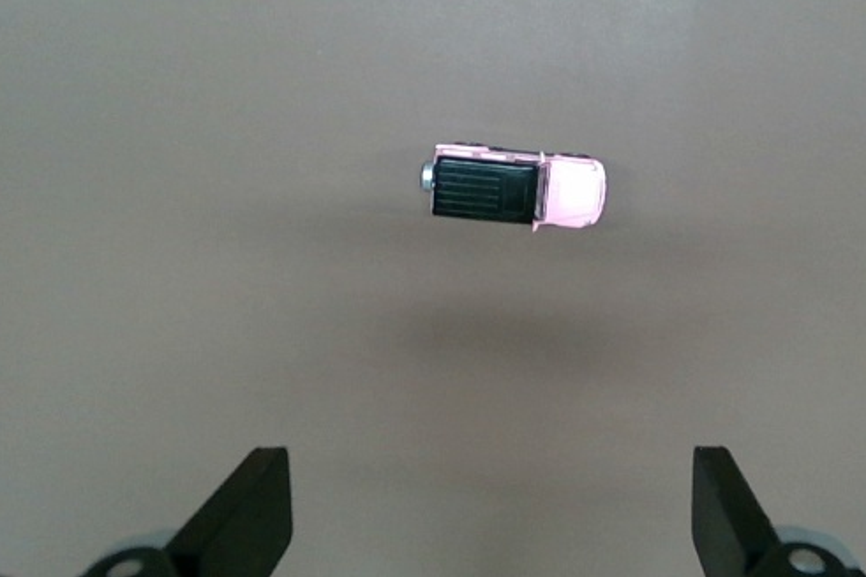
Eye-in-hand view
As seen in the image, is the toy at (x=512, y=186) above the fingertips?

yes

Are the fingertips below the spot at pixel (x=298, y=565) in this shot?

no

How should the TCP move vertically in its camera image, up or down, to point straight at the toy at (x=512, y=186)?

up

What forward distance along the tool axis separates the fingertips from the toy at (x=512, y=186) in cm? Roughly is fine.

32

